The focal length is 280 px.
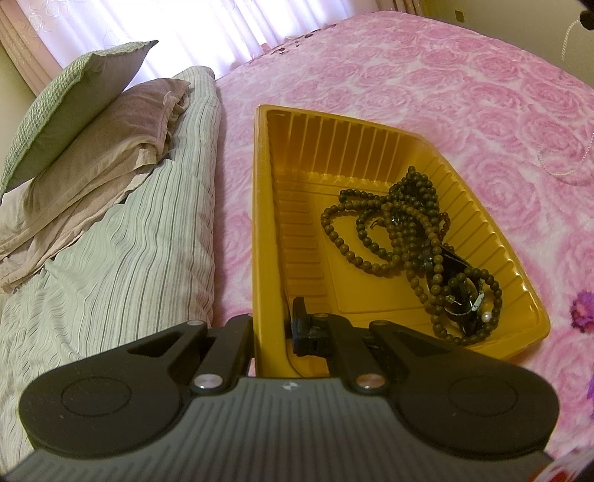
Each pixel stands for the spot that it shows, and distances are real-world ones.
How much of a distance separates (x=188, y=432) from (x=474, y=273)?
7.90 inches

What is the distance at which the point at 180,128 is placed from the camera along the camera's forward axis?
1.752 ft

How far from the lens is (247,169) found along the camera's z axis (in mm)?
477

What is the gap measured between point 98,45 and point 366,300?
6.742ft

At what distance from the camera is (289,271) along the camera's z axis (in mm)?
203

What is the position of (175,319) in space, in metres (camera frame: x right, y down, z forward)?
(-0.106, 0.078, 0.232)

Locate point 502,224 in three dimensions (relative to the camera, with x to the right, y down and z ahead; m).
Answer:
(0.219, -0.011, 0.225)

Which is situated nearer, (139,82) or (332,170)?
(332,170)

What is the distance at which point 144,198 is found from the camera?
14.33 inches

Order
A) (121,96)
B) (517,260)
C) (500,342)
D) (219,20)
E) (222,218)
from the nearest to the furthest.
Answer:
(500,342) < (517,260) < (222,218) < (121,96) < (219,20)

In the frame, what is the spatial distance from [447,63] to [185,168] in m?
0.58

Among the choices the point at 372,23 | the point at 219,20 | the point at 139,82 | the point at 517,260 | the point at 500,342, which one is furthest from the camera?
the point at 139,82

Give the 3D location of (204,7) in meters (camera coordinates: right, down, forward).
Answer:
(-0.521, -1.363, 1.181)

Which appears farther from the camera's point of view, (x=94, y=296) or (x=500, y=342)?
(x=94, y=296)

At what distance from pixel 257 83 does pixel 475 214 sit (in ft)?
2.69

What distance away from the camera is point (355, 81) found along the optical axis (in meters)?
0.55

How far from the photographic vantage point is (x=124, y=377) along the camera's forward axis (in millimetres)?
54

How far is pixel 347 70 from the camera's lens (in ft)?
2.02

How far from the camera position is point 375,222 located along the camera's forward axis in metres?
0.25

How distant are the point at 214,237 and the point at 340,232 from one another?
0.717 feet

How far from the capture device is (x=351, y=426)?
1.78 inches

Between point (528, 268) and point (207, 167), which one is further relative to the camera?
point (207, 167)

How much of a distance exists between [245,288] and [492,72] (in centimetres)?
60.6
